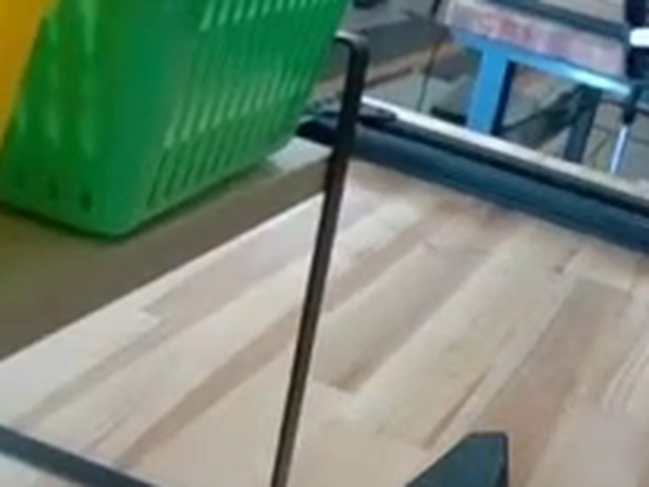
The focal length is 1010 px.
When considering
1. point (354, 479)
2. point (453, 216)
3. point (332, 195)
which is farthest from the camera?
point (453, 216)

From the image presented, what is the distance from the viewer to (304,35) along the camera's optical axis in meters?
0.259

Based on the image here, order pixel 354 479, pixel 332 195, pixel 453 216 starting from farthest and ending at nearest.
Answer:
pixel 453 216 > pixel 354 479 > pixel 332 195

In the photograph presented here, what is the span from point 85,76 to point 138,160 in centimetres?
2.0

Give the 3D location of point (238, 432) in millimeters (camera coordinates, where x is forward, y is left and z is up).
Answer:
(427, 33, -78)

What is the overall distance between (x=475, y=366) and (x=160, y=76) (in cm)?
34.4

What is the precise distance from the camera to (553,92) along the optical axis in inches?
84.17

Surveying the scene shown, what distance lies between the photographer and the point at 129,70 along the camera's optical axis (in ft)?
0.647

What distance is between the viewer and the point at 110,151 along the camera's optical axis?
207 mm

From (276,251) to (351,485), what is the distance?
0.750 feet

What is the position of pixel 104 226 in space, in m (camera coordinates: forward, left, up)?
(0.216, 0.042, 0.003)

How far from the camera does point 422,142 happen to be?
2.767 feet

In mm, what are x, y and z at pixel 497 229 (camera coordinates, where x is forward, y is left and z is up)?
(719, -125, 10)

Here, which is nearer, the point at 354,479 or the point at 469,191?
the point at 354,479

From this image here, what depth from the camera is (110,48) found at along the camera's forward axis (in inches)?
7.65

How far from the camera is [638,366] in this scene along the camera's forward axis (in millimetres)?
544

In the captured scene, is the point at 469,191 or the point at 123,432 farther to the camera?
the point at 469,191

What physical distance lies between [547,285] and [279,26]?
1.401 feet

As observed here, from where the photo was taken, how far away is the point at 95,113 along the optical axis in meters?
0.202

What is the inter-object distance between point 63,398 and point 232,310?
11.5 cm

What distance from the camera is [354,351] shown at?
0.508m

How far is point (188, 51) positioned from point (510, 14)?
5.773 feet
